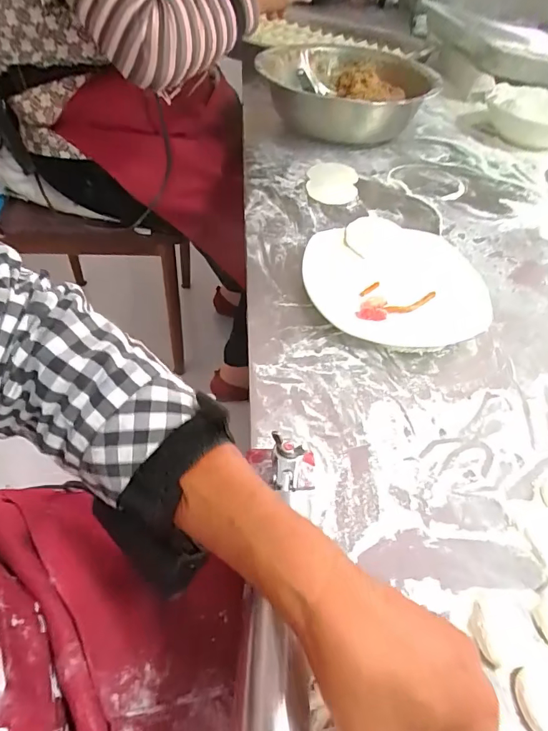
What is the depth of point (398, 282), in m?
0.453
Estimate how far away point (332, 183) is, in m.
0.628
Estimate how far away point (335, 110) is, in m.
0.732
